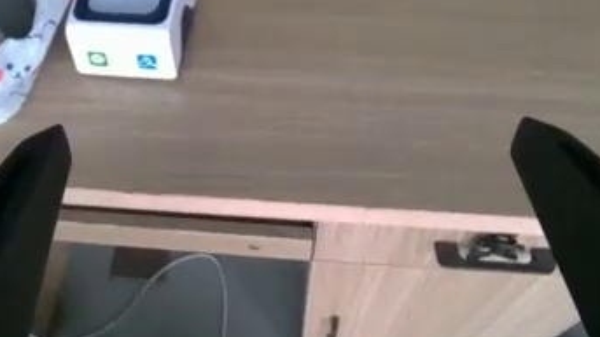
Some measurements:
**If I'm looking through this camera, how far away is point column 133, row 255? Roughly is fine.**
The distance from the camera to point column 133, row 255 comes out to 47 inches.

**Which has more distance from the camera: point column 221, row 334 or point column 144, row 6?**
Ranking point column 144, row 6 and point column 221, row 334 by depth, the farther comes out as point column 221, row 334.

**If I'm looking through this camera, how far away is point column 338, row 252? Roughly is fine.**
Point column 338, row 252 has a depth from the camera of 23 inches.

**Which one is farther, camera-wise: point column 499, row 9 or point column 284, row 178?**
Of point column 499, row 9 and point column 284, row 178, the more distant from the viewpoint is point column 499, row 9.

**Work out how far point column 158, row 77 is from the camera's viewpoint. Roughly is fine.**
The depth of point column 158, row 77 is 20 inches.

